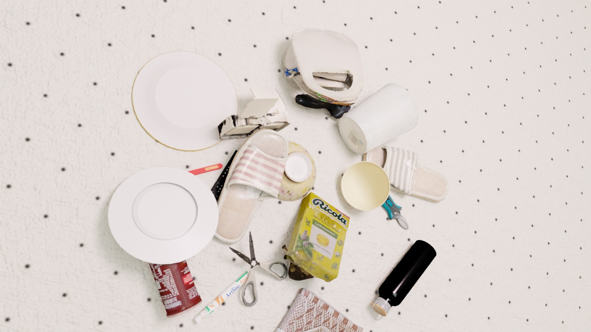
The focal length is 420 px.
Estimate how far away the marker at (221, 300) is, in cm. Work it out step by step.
Edges: (195, 321), (248, 274)
Physical size across the view ≈ 14.8 cm
Apparent size = √((248 − 195)² + (321 − 274)²) = 71 px
Distance from the camera = focal length × physical size / apparent size = 420 × 14.8 / 71 = 87.5 cm
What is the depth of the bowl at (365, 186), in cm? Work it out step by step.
Edges: (340, 186), (390, 186)
Physical size across the view ≈ 12.2 cm
Apparent size = 390 − 340 = 50 px
Distance from the camera = focal length × physical size / apparent size = 420 × 12.2 / 50 = 102.5 cm
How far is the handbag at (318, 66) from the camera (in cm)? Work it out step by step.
Edges: (283, 66), (362, 66)
Physical size across the view ≈ 19.0 cm
Apparent size = 362 − 283 = 79 px
Distance from the camera = focal length × physical size / apparent size = 420 × 19.0 / 79 = 101.0 cm
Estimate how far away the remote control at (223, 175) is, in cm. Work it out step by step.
Edges: (236, 149), (216, 200)
Physical size across the view ≈ 12.1 cm
Apparent size = √((236 − 216)² + (200 − 149)²) = 55 px
Distance from the camera = focal length × physical size / apparent size = 420 × 12.1 / 55 = 92.4 cm
